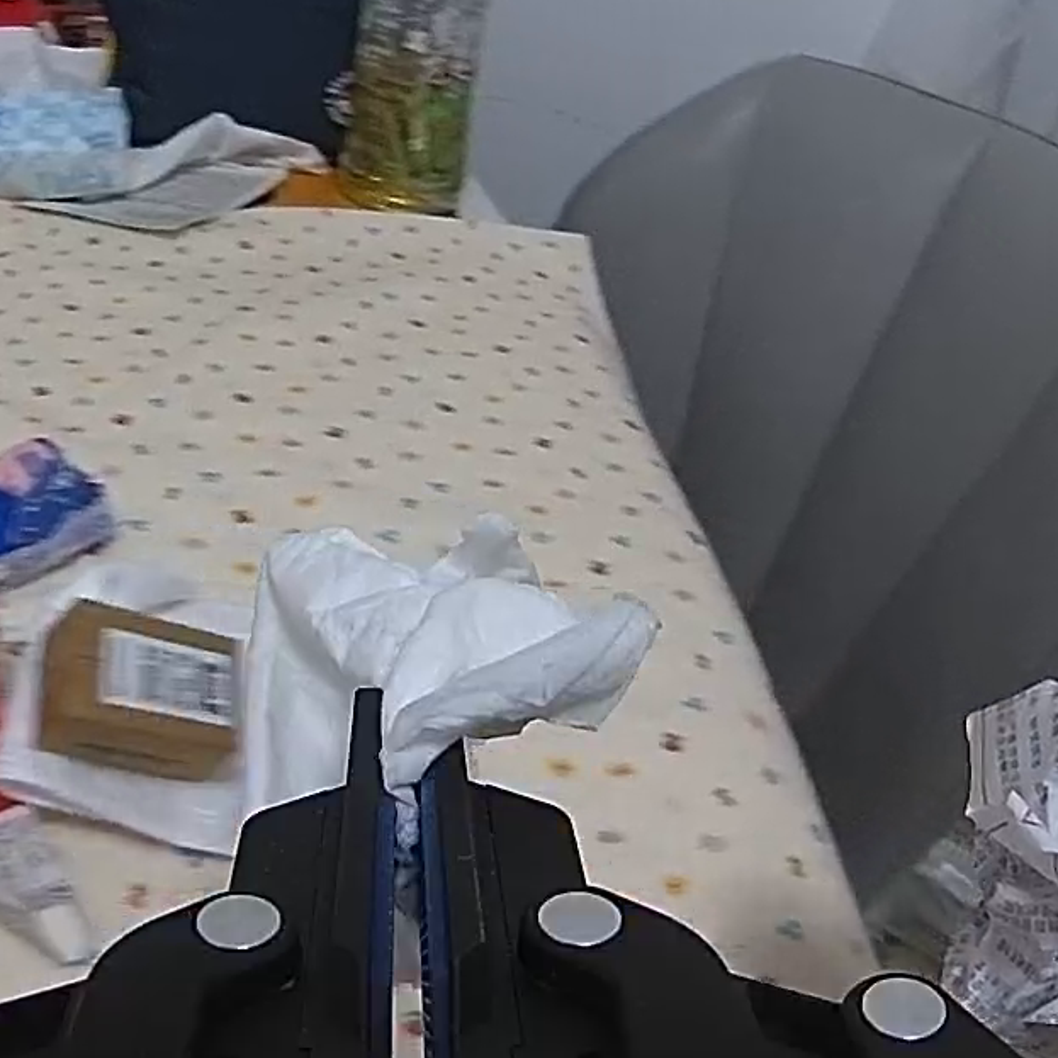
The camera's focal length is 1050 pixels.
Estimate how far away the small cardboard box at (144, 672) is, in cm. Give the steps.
True span ≈ 3.7 cm
Opposite edges: (124, 767), (156, 619)
Apparent span = √((156 - 124)² + (767 - 619)²) = 151 px
Distance from the camera = focal length × true span / apparent span = 1050 × 3.7 / 151 = 25.7 cm
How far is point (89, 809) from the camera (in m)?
0.239
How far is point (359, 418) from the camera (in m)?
0.453
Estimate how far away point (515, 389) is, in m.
0.493
